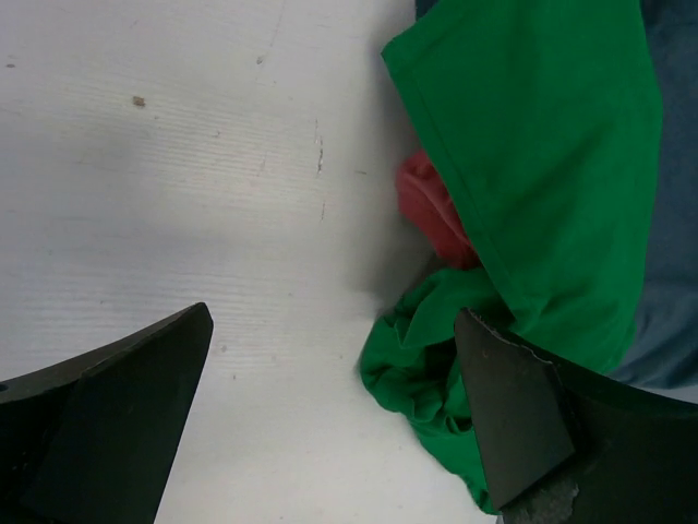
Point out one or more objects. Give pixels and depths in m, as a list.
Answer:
- green shirt (534, 142): 0.229 m

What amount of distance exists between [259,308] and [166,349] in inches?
6.95

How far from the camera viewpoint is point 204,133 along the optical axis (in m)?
0.25

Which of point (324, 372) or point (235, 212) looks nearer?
point (235, 212)

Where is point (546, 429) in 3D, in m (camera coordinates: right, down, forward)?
(0.039, 0.032, 0.085)

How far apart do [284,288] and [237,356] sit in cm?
5.6

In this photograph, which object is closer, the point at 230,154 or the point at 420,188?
the point at 230,154

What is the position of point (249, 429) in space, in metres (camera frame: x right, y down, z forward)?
(-0.073, 0.117, 0.310)

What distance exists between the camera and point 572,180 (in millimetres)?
224

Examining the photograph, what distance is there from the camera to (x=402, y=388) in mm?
338

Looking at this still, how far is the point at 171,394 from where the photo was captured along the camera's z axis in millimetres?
120

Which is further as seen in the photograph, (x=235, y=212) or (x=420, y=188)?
(x=420, y=188)

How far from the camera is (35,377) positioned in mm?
84

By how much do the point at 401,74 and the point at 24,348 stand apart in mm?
269

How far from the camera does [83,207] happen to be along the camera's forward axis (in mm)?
231

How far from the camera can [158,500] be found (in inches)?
4.50

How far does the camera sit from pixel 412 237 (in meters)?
0.34

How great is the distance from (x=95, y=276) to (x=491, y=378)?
22.3cm
